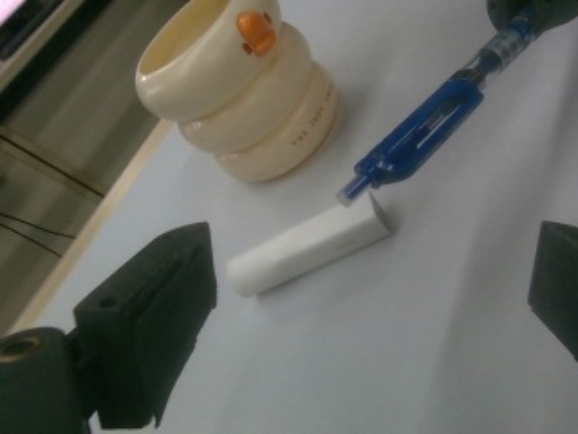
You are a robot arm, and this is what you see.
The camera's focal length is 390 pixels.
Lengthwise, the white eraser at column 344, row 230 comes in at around 9 centimeters.
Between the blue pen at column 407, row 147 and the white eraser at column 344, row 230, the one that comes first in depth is the blue pen.
